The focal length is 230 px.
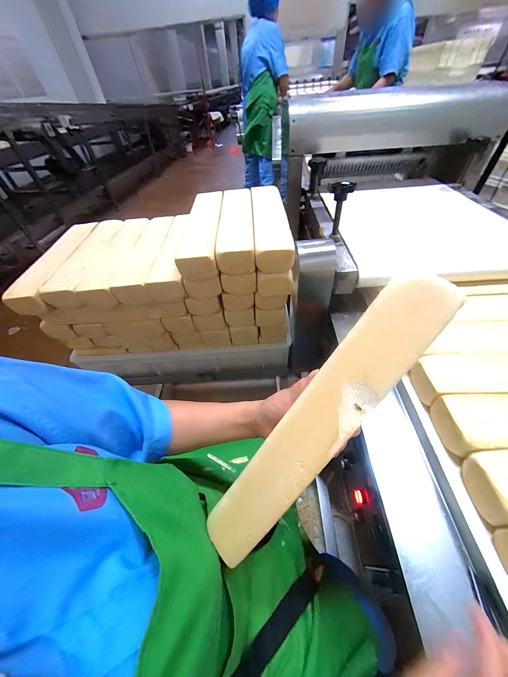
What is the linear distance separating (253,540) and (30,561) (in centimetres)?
18.4

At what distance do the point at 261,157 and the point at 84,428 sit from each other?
2413 mm

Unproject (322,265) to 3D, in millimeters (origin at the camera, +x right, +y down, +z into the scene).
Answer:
(145, -155, 495)

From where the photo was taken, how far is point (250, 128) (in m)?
1.99

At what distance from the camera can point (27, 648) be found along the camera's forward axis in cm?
14.2

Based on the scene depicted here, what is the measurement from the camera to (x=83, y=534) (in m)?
0.19

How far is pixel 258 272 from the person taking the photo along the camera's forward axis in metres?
0.48

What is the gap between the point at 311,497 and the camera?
1.05 m

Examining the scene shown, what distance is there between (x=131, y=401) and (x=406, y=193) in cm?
105.2

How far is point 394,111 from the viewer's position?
0.72 meters

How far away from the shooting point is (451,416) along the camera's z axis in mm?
332

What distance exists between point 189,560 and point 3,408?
216mm

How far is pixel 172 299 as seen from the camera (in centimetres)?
53.5

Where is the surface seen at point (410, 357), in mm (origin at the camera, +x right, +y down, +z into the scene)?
(132, 16, 196)

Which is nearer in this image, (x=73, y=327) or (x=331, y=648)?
(x=331, y=648)

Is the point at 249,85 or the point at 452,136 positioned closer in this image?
the point at 452,136

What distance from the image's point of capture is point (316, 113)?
0.72m

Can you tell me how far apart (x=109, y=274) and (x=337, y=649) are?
79.7 cm

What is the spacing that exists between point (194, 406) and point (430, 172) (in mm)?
1267

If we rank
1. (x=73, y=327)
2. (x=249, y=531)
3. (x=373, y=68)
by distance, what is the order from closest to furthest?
(x=249, y=531) < (x=73, y=327) < (x=373, y=68)

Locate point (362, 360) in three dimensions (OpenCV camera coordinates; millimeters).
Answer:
(99, 20, 213)

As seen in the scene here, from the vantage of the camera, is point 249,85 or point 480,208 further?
point 249,85

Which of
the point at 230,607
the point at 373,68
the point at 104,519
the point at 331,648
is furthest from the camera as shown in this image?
the point at 373,68
